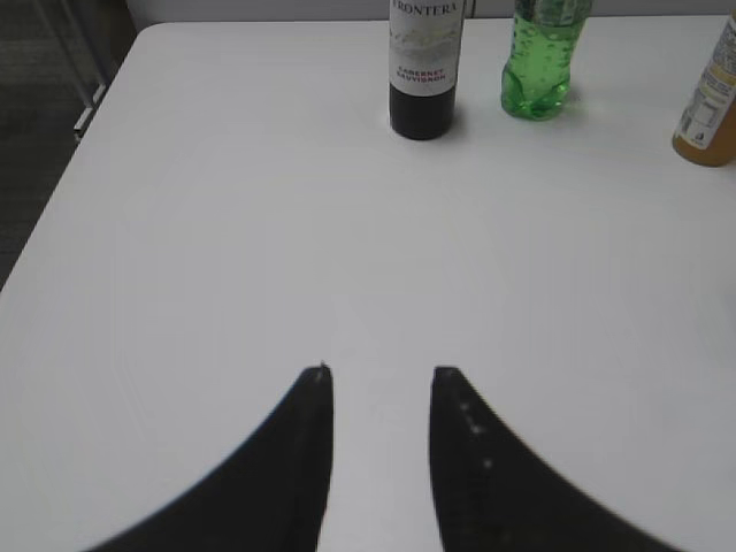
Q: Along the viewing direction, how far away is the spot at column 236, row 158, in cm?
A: 55.8cm.
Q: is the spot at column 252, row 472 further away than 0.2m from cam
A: No.
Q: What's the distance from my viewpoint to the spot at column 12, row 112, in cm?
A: 193.3cm.
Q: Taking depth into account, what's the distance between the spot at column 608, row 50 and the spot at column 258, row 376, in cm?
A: 53.9cm.
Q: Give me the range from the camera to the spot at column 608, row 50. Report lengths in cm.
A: 65.0cm.
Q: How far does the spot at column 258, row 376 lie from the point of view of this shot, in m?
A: 0.399m.
